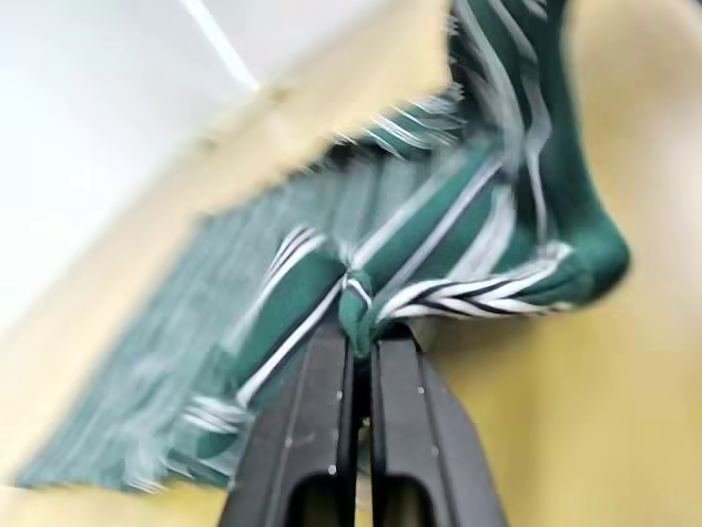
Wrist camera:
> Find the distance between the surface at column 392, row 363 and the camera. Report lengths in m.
0.070 m
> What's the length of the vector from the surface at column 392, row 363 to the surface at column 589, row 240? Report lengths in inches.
3.5 in
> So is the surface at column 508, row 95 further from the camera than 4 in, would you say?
yep
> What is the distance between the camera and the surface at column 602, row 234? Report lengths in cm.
11.5 cm
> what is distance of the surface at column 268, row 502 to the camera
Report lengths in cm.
4.9 cm
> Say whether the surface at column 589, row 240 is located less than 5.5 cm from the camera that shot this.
nope
